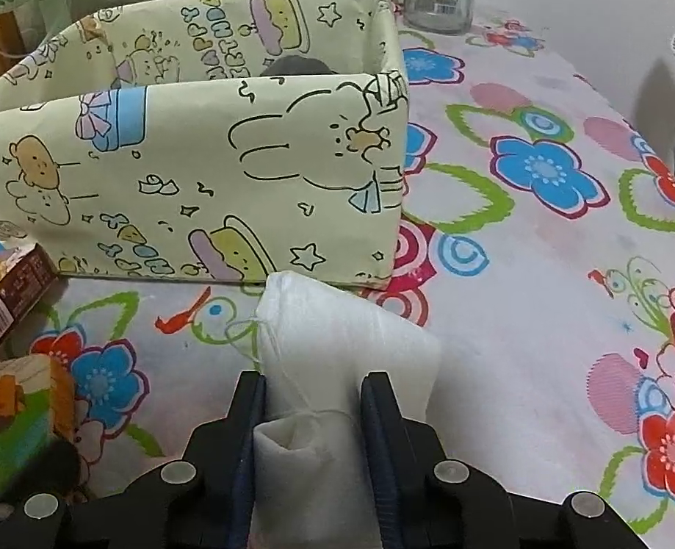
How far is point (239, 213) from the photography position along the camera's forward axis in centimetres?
16.3

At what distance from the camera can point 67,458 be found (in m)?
0.126

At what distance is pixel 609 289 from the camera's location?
19.5cm

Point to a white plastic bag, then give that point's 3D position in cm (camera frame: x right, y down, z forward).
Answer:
[338,357], at (0.0, 2.3, 12.3)

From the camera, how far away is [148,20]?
23.3cm

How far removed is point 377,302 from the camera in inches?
7.67

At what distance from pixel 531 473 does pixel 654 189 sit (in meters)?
0.228

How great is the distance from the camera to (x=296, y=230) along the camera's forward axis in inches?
6.60

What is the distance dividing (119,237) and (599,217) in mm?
251

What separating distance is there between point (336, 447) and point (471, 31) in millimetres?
488

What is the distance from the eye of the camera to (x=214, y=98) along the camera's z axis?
4.99 inches

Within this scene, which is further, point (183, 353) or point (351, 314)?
point (183, 353)

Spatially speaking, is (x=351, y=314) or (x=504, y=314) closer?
(x=351, y=314)

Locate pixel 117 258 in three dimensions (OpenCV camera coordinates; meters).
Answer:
(-0.097, -0.007, 0.183)

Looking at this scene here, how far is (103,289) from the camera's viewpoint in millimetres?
200

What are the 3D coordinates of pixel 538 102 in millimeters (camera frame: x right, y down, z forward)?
(165, -139, 324)

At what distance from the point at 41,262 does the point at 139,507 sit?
0.166 m

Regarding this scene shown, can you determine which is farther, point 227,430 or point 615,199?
point 615,199
